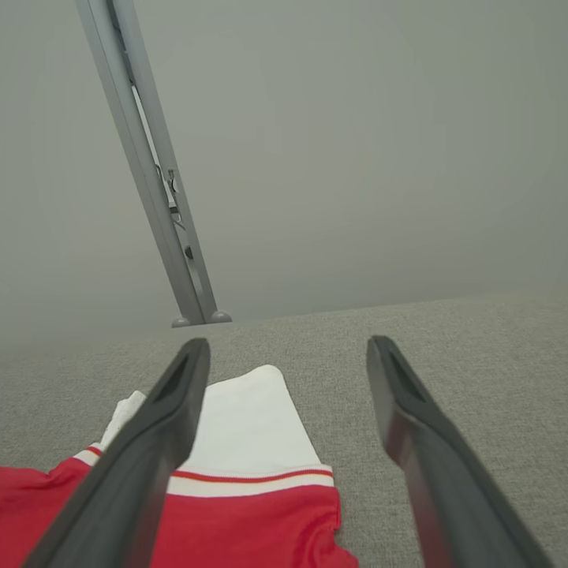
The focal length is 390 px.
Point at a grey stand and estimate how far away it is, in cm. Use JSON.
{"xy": [120, 60], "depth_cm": 55.5}
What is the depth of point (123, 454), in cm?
7.1
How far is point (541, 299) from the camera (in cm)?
37.2
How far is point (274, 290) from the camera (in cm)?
70.6
